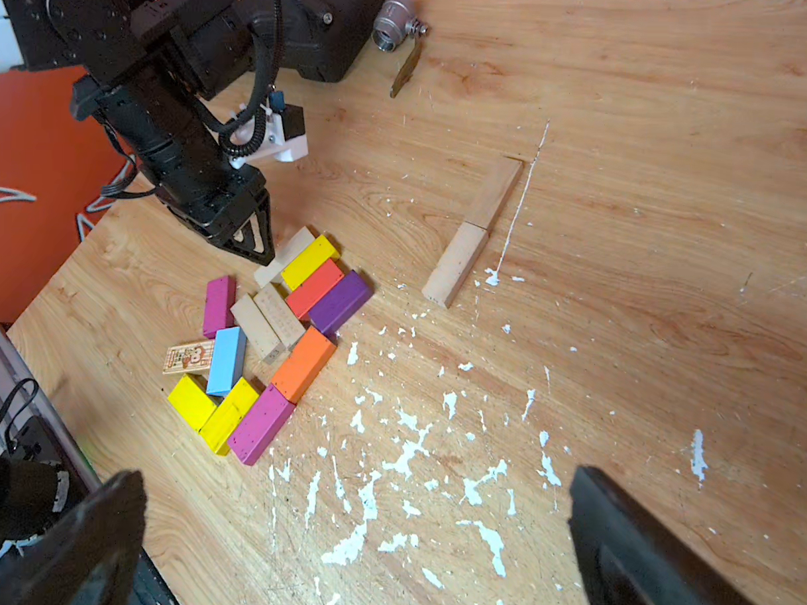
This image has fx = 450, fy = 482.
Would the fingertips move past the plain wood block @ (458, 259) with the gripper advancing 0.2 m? no
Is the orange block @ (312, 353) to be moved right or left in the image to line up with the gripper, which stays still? right
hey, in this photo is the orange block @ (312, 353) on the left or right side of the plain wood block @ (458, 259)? left
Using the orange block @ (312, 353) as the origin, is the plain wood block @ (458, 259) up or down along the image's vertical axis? up
